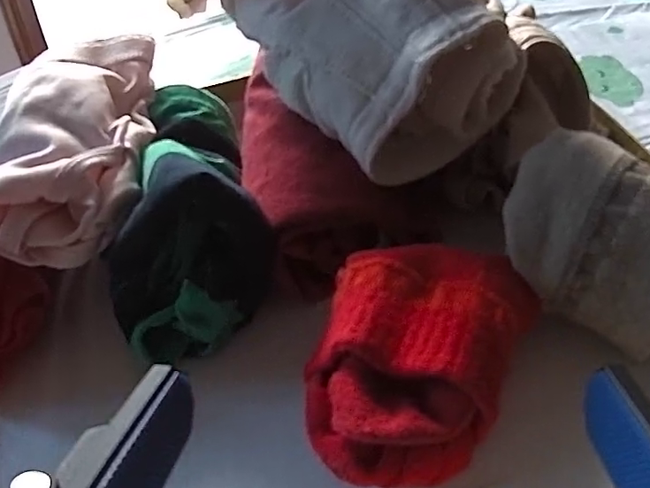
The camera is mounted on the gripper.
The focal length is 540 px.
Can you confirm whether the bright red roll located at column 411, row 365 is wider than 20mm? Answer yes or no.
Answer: yes
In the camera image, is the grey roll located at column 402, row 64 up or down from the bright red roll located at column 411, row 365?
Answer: up
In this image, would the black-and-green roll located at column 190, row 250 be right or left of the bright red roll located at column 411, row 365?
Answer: left
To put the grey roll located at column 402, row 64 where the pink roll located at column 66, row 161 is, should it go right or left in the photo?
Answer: left
